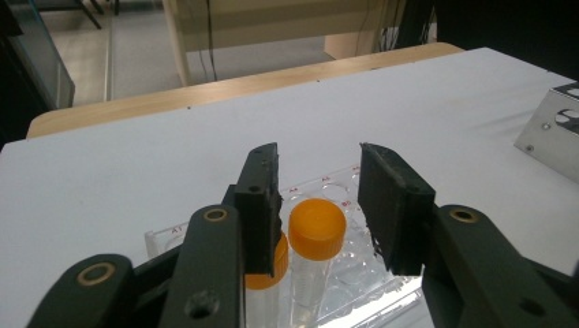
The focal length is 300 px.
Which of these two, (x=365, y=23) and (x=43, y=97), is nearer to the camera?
(x=43, y=97)

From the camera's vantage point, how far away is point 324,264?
0.111 m

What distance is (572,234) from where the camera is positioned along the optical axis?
0.833ft

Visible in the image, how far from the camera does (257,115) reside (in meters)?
0.383

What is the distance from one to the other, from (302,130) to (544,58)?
1.153 metres

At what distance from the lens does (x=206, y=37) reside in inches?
56.78

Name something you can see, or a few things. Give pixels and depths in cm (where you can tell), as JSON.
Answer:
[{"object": "metal tube rack", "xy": [552, 129], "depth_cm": 31.0}, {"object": "clear plastic tube rack", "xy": [163, 238]}, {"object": "orange-capped tube", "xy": [317, 228], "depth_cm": 10.4}]

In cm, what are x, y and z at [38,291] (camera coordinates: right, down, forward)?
(-17.4, 8.9, 20.5)

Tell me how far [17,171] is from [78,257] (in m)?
0.145

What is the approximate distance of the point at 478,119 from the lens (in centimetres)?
39.2

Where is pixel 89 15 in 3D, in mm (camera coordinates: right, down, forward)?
(-1896, -1408, 2790)

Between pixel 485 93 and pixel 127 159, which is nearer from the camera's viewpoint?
pixel 127 159

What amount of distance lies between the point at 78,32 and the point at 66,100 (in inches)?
66.07

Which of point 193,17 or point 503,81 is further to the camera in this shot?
point 193,17

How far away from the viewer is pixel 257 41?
154.7 cm

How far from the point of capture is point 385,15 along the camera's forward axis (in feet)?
5.610

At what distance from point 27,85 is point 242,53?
1.447 meters

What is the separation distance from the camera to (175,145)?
33.2cm
